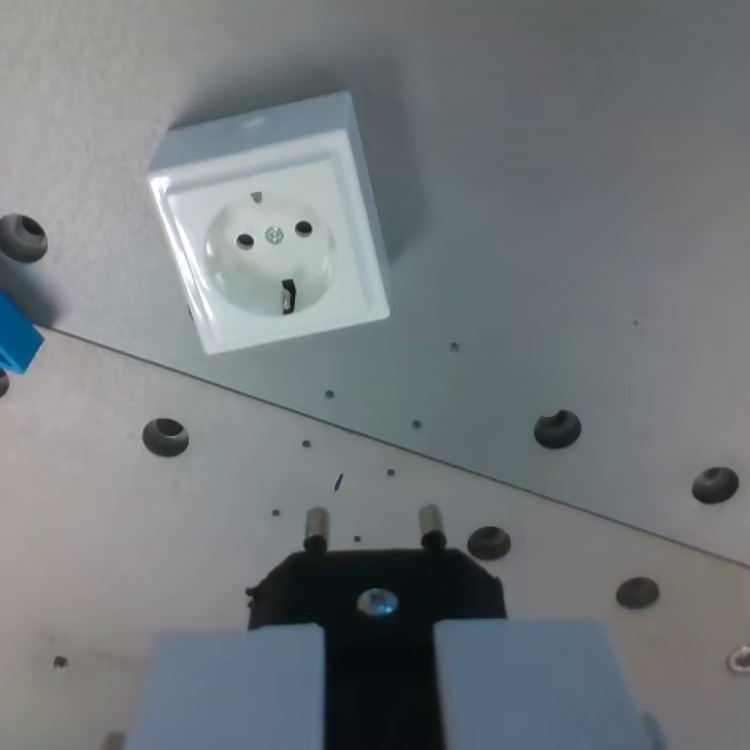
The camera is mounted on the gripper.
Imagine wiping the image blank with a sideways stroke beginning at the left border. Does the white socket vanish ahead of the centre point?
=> Yes.
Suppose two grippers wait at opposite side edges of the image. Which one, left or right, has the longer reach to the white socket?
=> Right.
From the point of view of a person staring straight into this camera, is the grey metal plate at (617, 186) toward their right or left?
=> Left.
